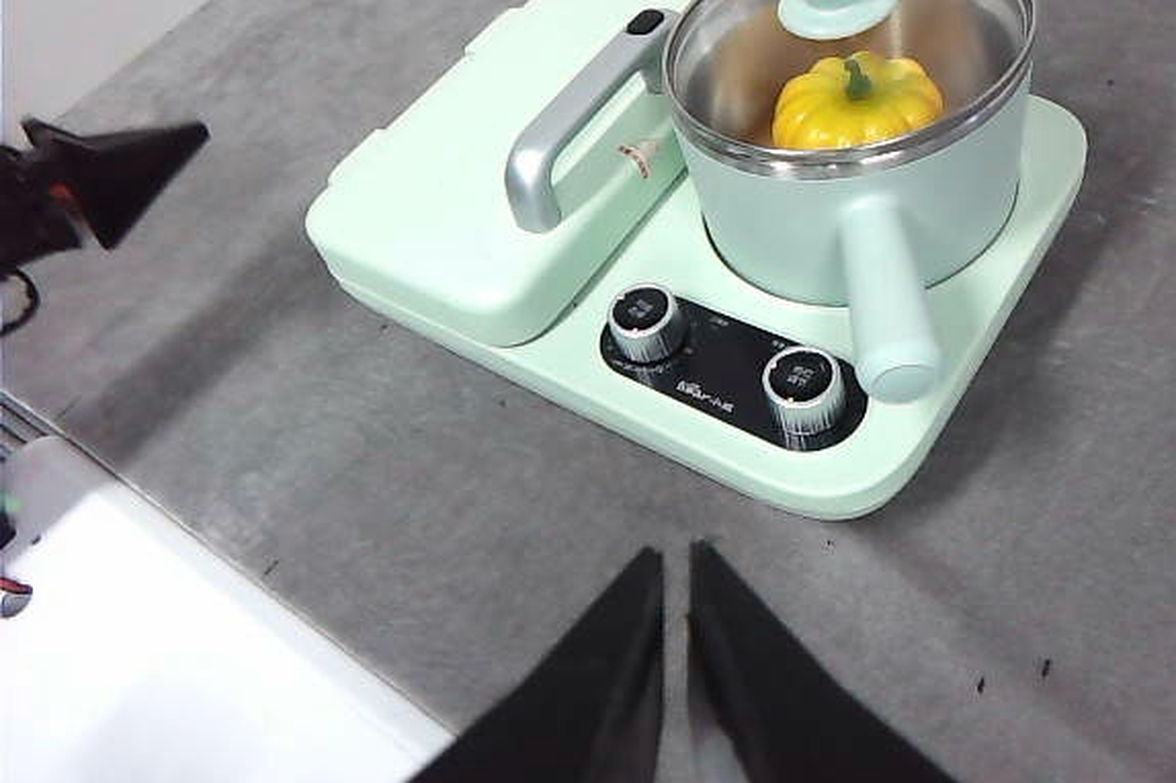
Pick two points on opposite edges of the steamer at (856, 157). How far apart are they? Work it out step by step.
Real span ≈ 15.1 cm
Edge pixels: (678, 137), (1016, 175)
Span in the image = sqrt((1016 - 678)^2 + (175 - 137)^2) = 340 px
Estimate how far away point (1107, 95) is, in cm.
54.0
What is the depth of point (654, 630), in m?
0.102
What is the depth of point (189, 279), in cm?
63.5
